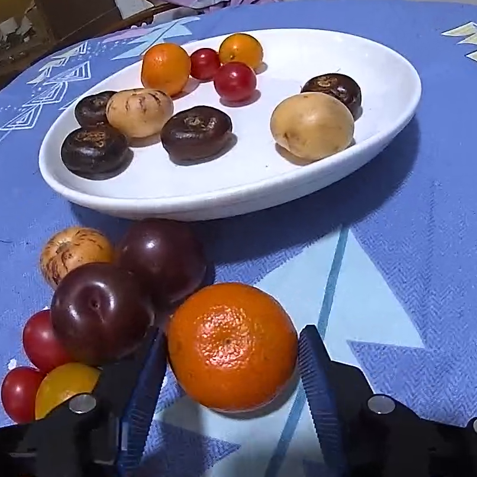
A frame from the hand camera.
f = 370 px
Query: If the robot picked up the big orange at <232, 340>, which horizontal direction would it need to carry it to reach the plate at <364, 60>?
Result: Right
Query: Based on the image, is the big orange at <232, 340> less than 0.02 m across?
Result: No
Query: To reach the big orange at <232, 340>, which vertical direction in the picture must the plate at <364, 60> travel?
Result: Down
